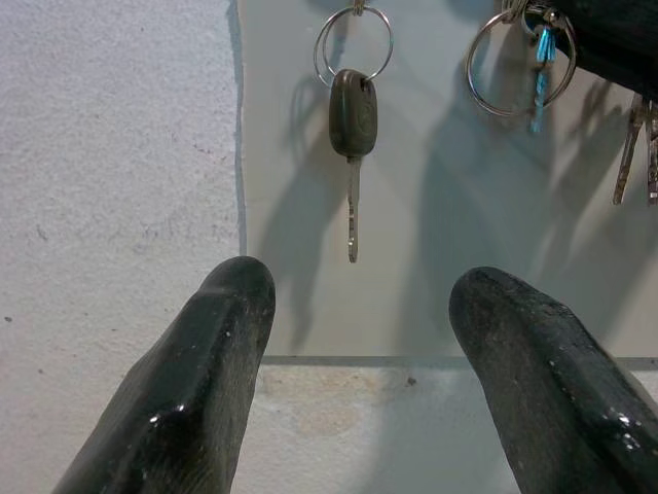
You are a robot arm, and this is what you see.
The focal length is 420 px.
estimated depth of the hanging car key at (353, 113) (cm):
15.8
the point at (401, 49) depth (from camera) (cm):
17.4
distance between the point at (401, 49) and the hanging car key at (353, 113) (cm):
4.1
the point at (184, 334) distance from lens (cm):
6.7
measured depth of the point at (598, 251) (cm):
20.5
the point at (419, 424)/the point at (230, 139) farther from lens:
point at (419, 424)
